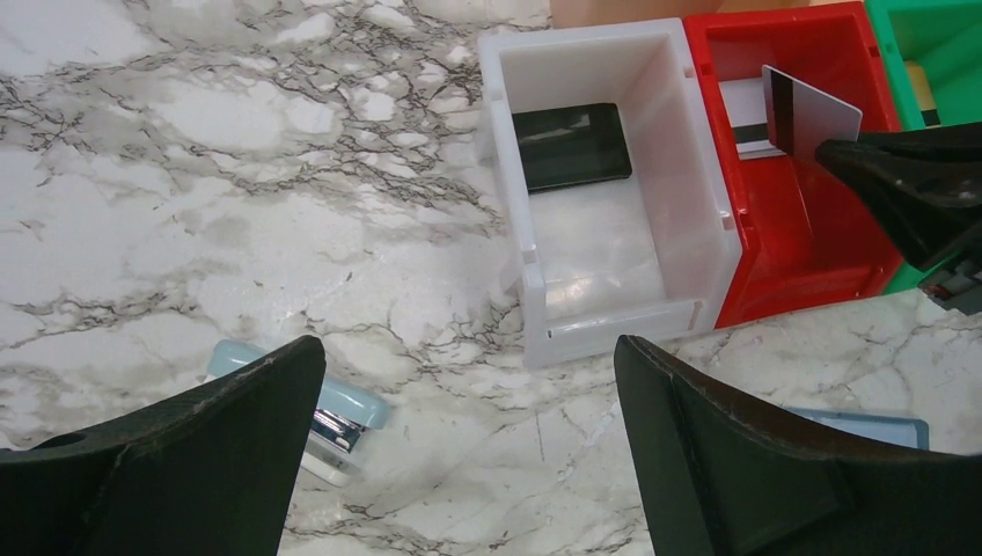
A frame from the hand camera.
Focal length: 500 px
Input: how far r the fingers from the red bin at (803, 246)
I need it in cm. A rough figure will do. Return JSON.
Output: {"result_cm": 31}
